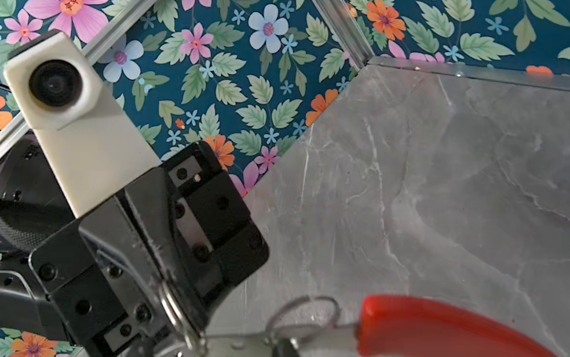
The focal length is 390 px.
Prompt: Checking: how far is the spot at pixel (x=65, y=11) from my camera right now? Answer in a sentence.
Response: From where the picture was taken, the spot at pixel (x=65, y=11) is about 59.3 centimeters away.

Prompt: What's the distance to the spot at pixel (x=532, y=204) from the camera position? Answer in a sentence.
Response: From the lens, the spot at pixel (x=532, y=204) is about 48.6 centimeters away.

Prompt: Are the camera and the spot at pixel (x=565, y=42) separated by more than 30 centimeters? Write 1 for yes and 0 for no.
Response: 1

